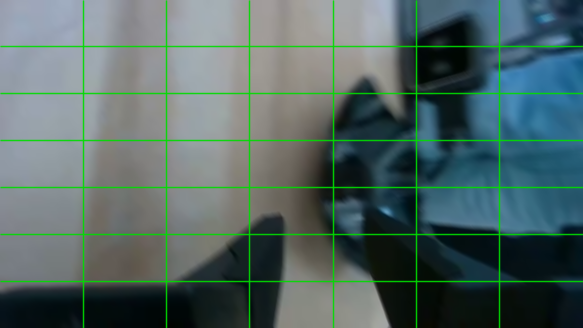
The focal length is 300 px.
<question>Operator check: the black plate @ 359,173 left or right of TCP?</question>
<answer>Right</answer>
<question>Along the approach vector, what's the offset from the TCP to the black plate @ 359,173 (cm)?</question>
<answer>3.0 centimeters</answer>
